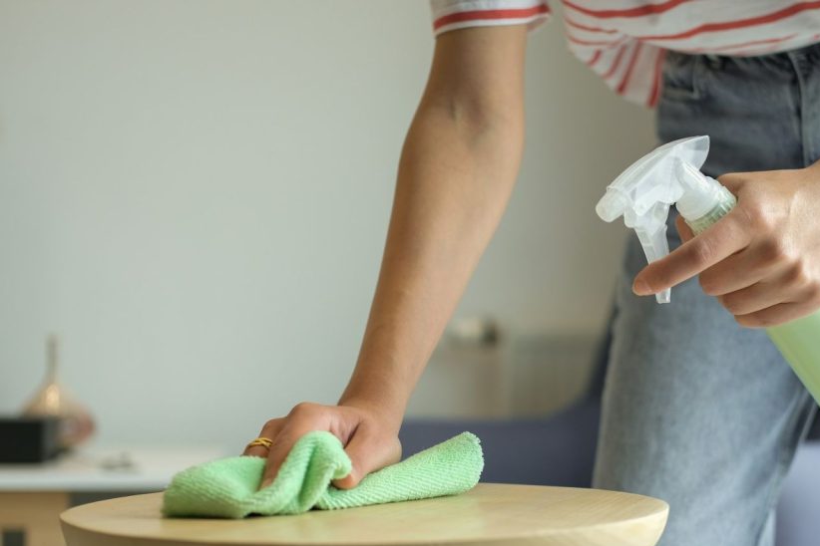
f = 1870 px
distance the green spray bottle seen at (807,341) and the clear plastic nozzle seen at (652,193)
Round it. Say it as you would aloud. fourteen centimetres
How far is the clear plastic nozzle seen at (652,193) from me, looking through this camera? Round it. Say it as you would aloud. one hundred five centimetres
Work out whether the folded cloth seen at (315,480) or the point at (638,322) is the more distant one. the point at (638,322)
Range to the point at (431,145)? Round it. Say it as you would aloud. one hundred twenty-six centimetres
